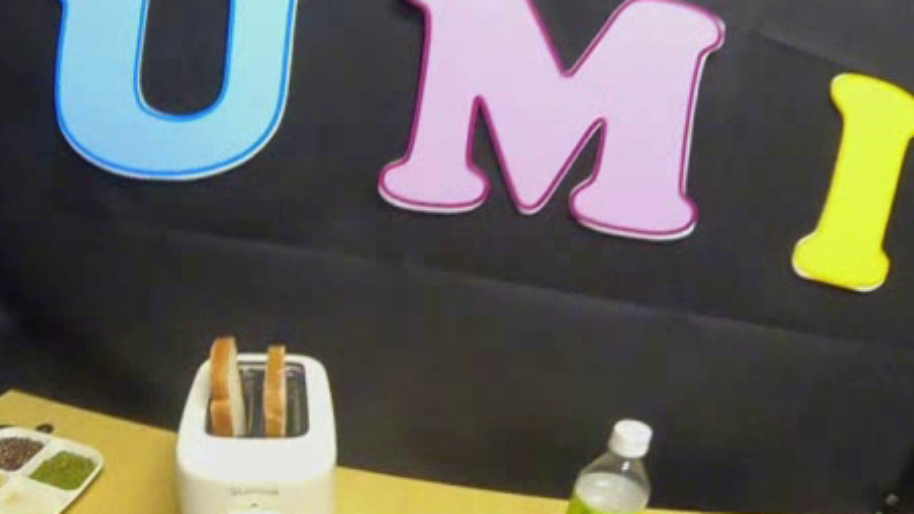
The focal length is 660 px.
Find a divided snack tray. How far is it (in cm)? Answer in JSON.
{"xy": [21, 470], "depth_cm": 59.6}
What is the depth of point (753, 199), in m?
0.65
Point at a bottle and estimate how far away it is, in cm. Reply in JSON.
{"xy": [613, 486], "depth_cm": 46.8}
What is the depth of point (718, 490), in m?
0.79
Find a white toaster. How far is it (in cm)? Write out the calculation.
Position in the image: (255, 480)
Opposite edges: (178, 476), (332, 476)
Size in pixels = 332 − 178 = 154 px
Actual size ≈ 11.2 cm
Distance = focal length × actual size / size in pixels = 660 × 11.2 / 154 = 48.0 cm
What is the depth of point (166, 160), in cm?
66.8
